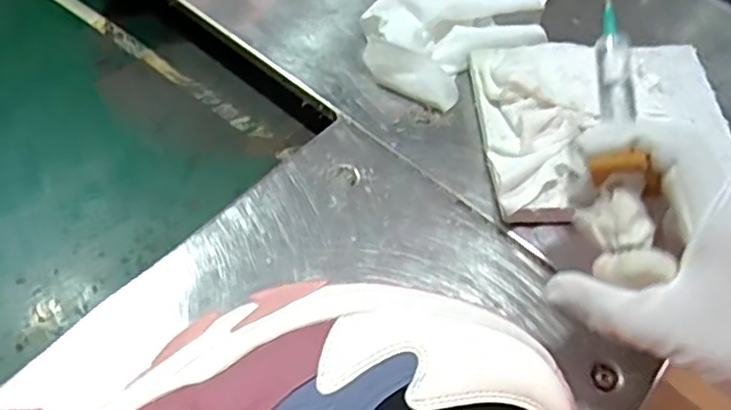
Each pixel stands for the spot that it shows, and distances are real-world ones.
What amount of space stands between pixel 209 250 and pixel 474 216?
5.87 inches

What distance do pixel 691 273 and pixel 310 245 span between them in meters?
0.191

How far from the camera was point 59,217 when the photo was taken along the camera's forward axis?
1.371ft

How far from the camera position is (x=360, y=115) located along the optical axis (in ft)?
1.423

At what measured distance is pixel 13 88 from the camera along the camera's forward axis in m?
0.473

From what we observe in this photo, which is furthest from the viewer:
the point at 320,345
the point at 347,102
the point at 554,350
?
the point at 347,102

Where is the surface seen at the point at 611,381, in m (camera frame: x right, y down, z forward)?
(0.124, 0.089, 0.338)

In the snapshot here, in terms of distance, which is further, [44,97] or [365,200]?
[44,97]

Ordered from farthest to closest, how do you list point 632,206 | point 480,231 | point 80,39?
point 80,39, point 480,231, point 632,206

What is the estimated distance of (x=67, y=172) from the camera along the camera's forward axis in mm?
436

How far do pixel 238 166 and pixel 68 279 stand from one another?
0.396ft

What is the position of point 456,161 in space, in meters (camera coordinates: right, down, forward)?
(0.056, -0.027, 0.413)

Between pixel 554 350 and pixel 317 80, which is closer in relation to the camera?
pixel 554 350

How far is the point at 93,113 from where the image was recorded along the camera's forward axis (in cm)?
46.4

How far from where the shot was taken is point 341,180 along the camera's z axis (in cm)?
40.0

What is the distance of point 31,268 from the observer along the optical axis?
1.307ft

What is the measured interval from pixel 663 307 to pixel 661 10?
29.5 cm

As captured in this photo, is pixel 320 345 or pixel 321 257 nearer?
pixel 320 345

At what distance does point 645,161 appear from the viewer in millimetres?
284

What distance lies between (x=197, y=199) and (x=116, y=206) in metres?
0.048

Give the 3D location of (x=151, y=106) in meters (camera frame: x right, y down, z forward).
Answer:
(-0.147, -0.068, 0.471)

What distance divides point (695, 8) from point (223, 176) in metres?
0.366

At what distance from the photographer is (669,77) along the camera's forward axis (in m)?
0.435
